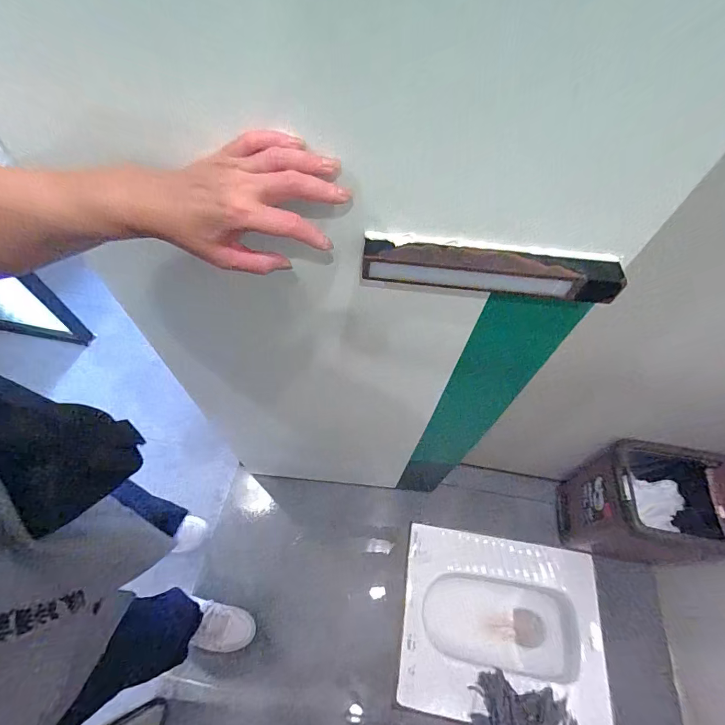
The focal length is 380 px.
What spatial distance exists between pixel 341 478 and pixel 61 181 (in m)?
0.959

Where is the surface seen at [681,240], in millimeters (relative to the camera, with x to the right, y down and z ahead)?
(456, -174, 538)

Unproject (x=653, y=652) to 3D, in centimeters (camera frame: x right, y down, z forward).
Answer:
(70.6, 70.4, 91.6)

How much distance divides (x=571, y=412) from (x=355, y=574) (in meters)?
0.723

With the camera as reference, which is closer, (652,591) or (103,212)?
(103,212)

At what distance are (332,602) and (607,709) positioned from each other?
2.234 feet

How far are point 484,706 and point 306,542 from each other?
0.572m

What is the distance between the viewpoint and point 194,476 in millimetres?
1286

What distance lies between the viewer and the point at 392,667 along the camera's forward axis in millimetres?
937

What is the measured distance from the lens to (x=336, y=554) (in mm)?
1093

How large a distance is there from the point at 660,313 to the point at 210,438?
1.266 m

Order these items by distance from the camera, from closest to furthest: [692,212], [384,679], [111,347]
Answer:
[692,212]
[384,679]
[111,347]

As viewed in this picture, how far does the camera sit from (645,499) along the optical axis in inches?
37.67

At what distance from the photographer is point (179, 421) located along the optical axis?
1.408 metres

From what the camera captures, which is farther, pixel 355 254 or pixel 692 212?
pixel 692 212

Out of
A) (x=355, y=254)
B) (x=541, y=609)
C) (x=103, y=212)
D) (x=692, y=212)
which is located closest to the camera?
(x=103, y=212)

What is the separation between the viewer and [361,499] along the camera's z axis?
1.143 metres

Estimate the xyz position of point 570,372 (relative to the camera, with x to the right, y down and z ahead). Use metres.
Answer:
(0.443, 0.021, 0.801)

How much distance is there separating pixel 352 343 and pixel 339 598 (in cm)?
84.2

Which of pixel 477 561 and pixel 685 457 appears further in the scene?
pixel 477 561

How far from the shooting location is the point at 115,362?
147.6 cm

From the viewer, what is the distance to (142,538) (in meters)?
0.494

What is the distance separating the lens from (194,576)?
105.2 centimetres
